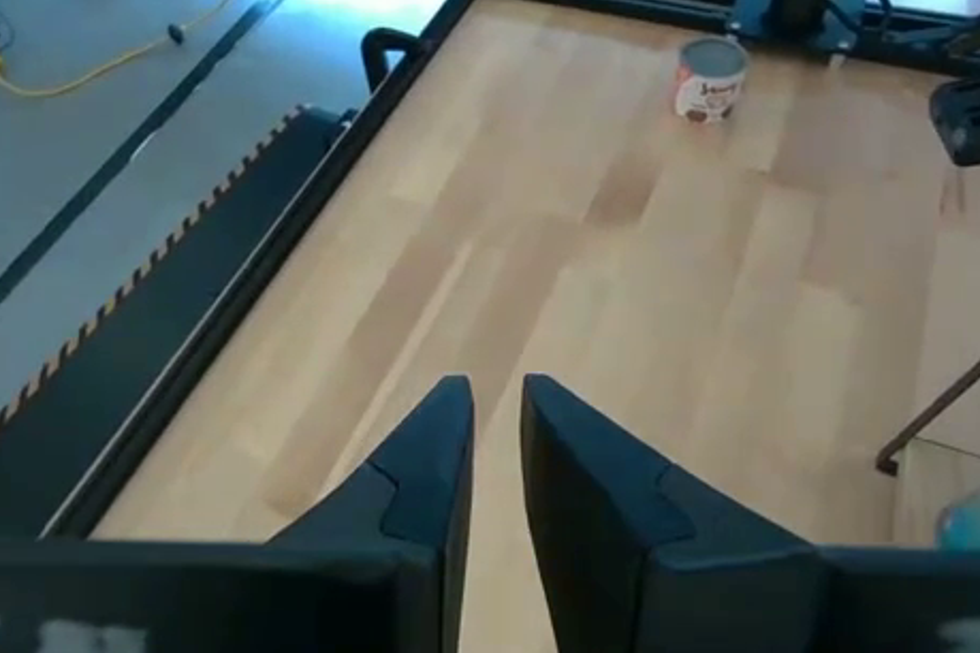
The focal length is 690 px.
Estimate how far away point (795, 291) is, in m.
0.576
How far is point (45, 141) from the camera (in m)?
2.180
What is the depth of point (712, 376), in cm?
54.1
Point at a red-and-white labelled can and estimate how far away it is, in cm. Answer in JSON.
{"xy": [712, 67], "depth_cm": 66.2}
